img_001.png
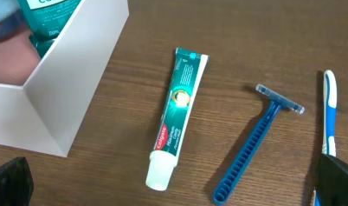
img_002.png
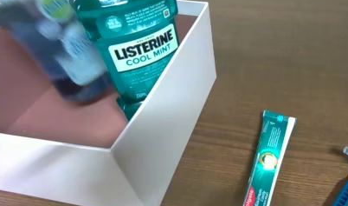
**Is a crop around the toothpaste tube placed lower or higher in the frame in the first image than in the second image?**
higher

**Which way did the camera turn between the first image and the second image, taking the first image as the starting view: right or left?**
left

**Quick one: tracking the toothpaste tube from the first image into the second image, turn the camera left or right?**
right

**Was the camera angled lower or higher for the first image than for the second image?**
lower

